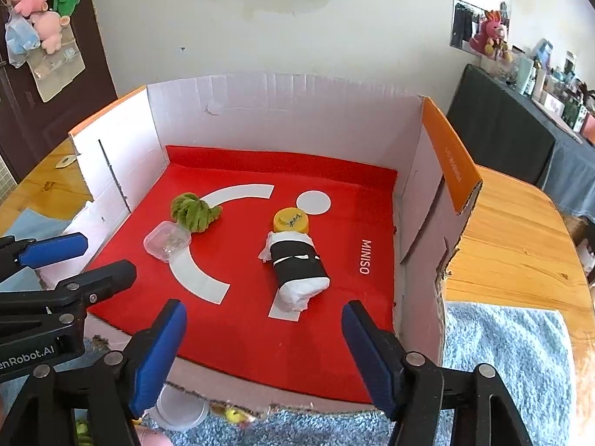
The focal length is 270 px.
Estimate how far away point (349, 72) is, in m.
0.96
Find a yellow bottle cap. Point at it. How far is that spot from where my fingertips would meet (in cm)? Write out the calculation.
Where the fingertips would meet: at (264, 308), depth ≈ 12.9 cm
Yellow bottle cap: at (289, 218), depth ≈ 21.9 cm
Forward = object depth - fingertip depth = 21.9 - 12.9 = 9.0 cm
Right of the fingertips ≈ 2.1 cm
Down from the fingertips ≈ -4.9 cm
Total distance = √(forward² + right² + down²) = √(9.0² + 2.1² + (-4.9)²) = 10.5 cm
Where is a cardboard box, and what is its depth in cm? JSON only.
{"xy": [369, 124], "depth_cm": 20.5}
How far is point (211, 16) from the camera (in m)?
0.89
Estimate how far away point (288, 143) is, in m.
0.25
